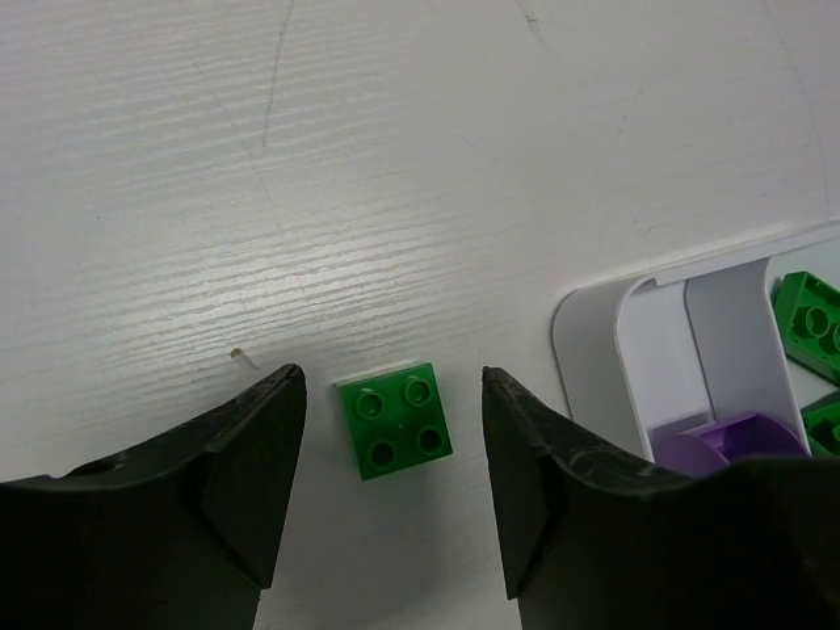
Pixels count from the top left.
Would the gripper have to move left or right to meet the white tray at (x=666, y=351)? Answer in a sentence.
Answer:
Horizontally, the white tray at (x=666, y=351) is offset from the gripper to the right.
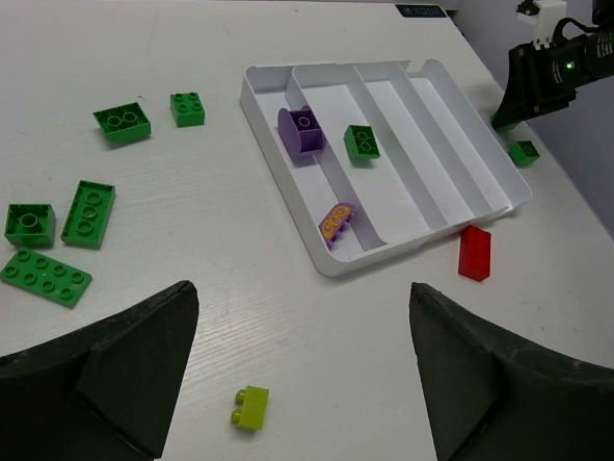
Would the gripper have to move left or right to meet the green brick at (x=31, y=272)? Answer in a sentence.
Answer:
Horizontally, the green brick at (x=31, y=272) is offset from the gripper to the left.
